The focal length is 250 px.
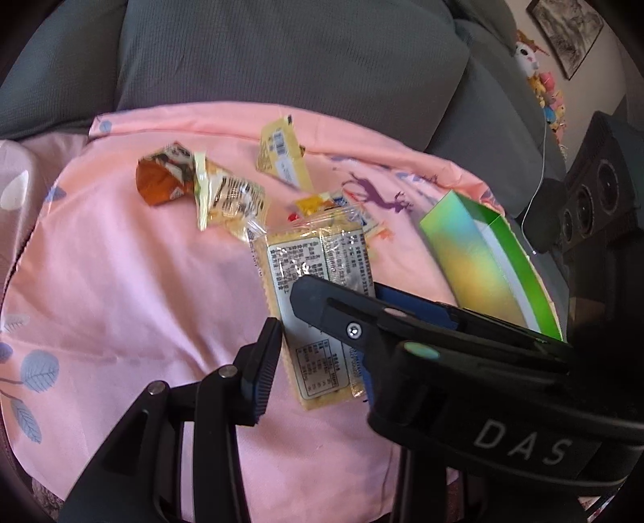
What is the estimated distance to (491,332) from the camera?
0.10 m

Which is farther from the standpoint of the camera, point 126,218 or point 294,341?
point 126,218

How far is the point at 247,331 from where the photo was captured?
16.6 cm

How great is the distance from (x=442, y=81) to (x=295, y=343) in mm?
545

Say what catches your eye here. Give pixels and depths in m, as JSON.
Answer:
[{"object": "cracker packet", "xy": [305, 338], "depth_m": 0.116}, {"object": "grey sofa cushion", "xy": [290, 52], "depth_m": 0.261}, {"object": "iridescent green box", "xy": [479, 258], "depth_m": 0.238}, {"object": "brown wrapper", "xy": [159, 179], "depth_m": 0.169}, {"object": "folded yellow sachet", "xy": [282, 155], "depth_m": 0.252}, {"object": "pale-yellow pouch", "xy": [230, 199], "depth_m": 0.191}]

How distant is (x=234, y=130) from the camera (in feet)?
0.97

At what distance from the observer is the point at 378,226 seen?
0.28 metres

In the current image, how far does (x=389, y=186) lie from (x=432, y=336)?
13.55 inches

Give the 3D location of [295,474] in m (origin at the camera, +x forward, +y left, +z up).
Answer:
(0.113, 0.017, -0.134)

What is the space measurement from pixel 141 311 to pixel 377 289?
0.526 feet

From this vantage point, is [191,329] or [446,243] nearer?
[191,329]

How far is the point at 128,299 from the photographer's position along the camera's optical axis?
0.14 meters

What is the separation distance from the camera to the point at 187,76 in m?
0.24

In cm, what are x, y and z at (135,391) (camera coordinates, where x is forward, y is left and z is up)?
(10.6, 11.7, -8.0)

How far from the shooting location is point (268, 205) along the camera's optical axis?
8.81 inches

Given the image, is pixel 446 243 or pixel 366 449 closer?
pixel 366 449

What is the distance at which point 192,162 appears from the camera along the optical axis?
18.4 centimetres

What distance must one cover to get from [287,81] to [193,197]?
23.3 cm
